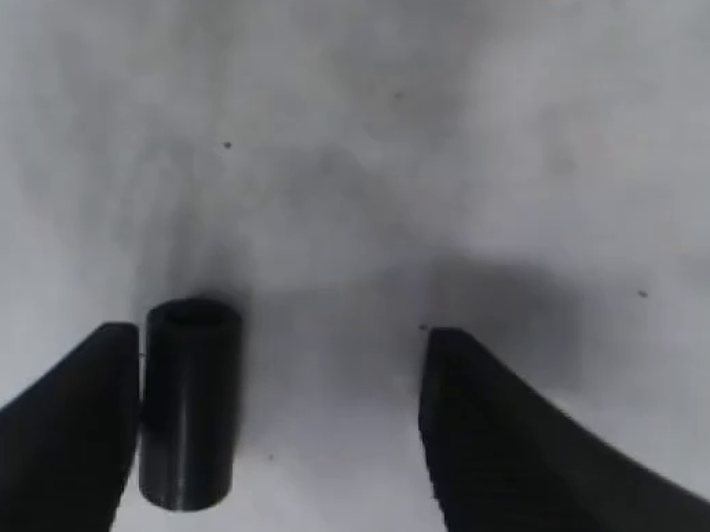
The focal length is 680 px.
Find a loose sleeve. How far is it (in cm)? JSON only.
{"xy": [189, 400], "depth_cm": 12.2}
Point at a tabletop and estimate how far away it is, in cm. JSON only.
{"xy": [384, 99], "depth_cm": 12.1}
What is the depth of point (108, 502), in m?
0.116
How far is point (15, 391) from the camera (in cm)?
9.0
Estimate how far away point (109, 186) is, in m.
0.132
